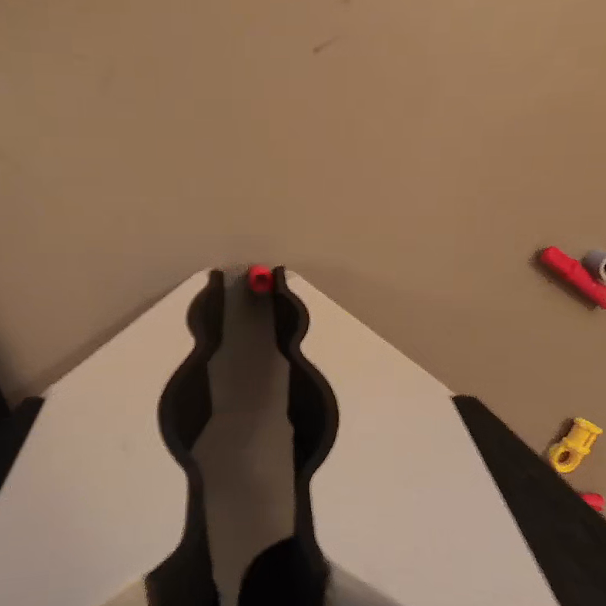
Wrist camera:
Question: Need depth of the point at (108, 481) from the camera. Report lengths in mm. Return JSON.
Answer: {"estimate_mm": 77}

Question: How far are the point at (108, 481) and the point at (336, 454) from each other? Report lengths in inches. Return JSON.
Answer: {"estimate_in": 1.2}

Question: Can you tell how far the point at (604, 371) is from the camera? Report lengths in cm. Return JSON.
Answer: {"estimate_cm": 17.5}

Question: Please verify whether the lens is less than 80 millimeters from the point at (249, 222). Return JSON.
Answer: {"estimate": false}

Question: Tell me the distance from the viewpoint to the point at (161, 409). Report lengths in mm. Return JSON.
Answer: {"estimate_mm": 90}

